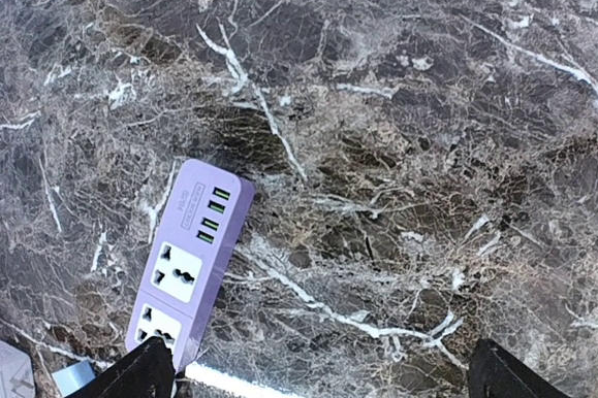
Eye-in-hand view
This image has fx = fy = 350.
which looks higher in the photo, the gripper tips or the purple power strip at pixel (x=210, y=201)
the purple power strip at pixel (x=210, y=201)
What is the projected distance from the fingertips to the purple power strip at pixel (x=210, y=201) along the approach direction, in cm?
13.9 cm
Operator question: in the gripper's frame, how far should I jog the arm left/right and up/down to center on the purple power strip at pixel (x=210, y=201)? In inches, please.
left 2.9 in; down 0.9 in
